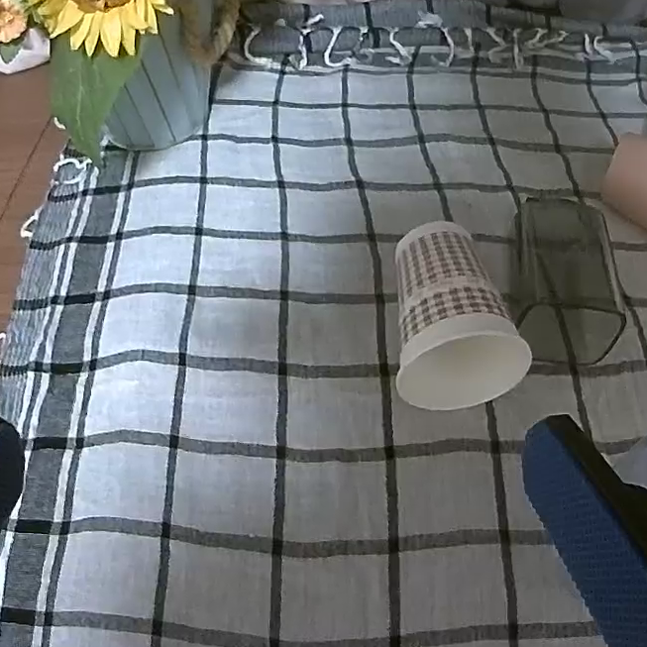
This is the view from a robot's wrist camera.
<question>To put the patterned paper cup where the sunflower pot seen at (161, 108) is, should it go right or left in the photo?</question>
<answer>Left.</answer>
<question>Is the patterned paper cup too wide relative to a 2.4 cm gripper opening?</question>
<answer>Yes.</answer>
<question>in the photo, does the patterned paper cup have to go down or up to get to the sunflower pot seen at (161, 108)?</question>
<answer>Up.</answer>
<question>would the sunflower pot seen at (161, 108) travel farther from the camera or closer to it on its way to the patterned paper cup?</question>
<answer>Closer.</answer>
